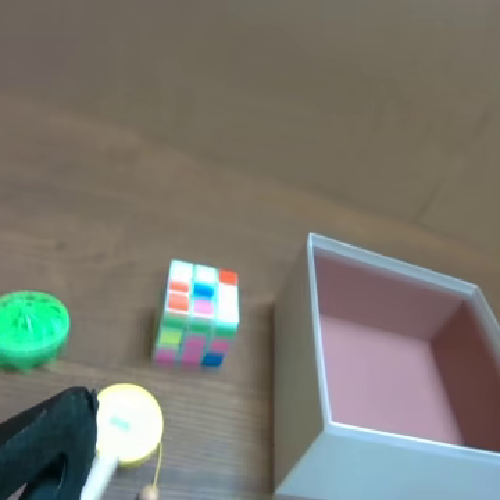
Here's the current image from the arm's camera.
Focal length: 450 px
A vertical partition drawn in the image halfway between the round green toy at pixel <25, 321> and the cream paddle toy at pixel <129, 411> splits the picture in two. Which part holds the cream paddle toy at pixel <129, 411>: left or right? Right
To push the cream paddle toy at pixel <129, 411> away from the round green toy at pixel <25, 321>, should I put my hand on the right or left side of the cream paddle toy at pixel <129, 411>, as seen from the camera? Left
